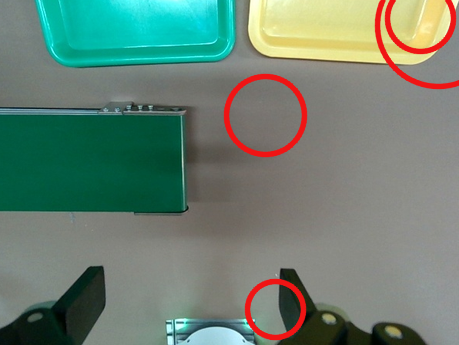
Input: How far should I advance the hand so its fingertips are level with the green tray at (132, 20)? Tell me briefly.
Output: Around 27.0 cm forward.
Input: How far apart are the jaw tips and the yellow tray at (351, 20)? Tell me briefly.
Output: 40.9 cm in a straight line.
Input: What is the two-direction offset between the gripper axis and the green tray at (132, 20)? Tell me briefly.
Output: Move the gripper 9.9 cm to the left and 23.0 cm up.
